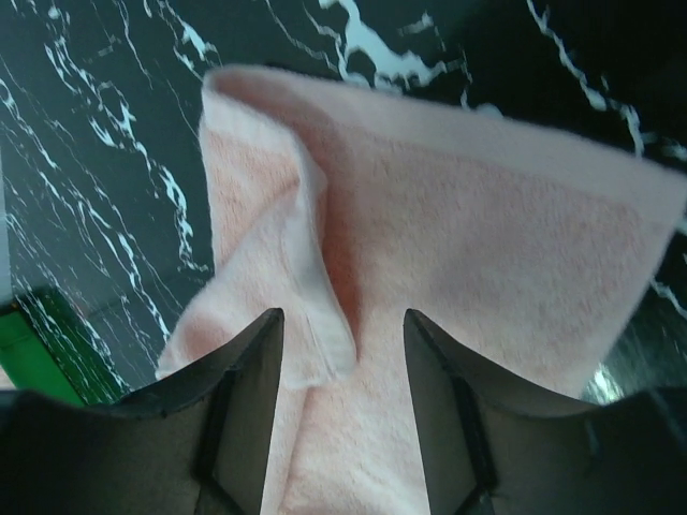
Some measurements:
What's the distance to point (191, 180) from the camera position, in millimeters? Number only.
231
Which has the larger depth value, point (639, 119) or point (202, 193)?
point (202, 193)
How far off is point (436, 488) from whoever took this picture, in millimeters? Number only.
96
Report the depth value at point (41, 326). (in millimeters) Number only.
658
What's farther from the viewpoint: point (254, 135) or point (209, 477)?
point (254, 135)
